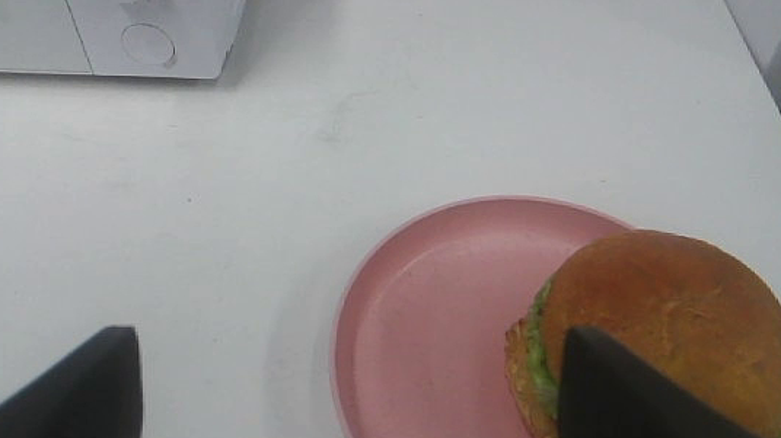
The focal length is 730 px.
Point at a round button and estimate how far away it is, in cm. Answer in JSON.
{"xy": [146, 44], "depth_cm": 50.4}
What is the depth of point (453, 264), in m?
0.421
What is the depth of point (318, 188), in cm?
47.2
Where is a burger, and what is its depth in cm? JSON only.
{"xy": [691, 310], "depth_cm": 27.6}
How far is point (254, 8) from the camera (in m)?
0.613
